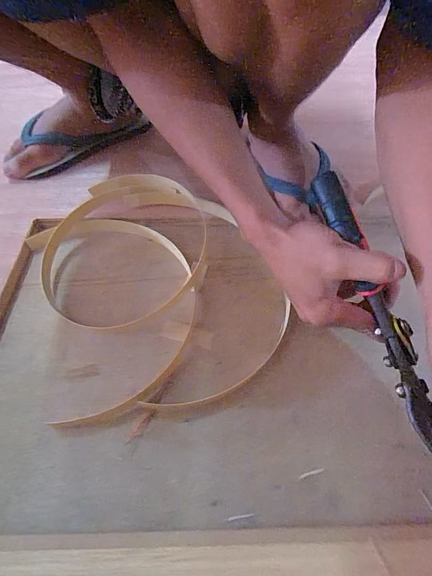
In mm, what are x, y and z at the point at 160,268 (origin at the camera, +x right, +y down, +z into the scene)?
(-71, -25, 422)

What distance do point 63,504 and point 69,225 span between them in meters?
0.325

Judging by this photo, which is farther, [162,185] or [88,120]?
[88,120]

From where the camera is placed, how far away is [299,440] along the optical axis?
1.024ft

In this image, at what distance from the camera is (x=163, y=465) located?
0.298 metres

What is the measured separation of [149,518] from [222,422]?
9.8 cm

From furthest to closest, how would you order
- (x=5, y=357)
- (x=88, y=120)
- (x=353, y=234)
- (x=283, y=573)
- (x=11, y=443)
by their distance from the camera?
(x=88, y=120), (x=5, y=357), (x=11, y=443), (x=353, y=234), (x=283, y=573)

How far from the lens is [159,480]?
0.958ft

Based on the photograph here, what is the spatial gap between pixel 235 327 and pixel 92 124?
380 mm

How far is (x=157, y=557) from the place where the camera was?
0.216 metres

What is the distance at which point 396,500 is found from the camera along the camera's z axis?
0.916ft

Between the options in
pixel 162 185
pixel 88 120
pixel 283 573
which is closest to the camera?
pixel 283 573

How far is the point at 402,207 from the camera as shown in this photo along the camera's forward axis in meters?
0.262

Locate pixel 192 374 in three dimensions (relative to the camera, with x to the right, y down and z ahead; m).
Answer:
(-0.025, 0.091, 0.345)

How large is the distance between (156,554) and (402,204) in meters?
0.309

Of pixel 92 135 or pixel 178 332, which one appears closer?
pixel 178 332

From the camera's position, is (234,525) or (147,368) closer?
(234,525)

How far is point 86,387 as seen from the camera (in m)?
0.338

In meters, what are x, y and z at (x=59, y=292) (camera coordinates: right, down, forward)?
(-0.193, 0.006, 0.402)

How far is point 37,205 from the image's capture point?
1.583 ft

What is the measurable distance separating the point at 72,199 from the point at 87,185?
0.034m

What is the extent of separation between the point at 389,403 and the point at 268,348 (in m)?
0.129

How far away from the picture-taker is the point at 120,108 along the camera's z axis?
47.4 centimetres
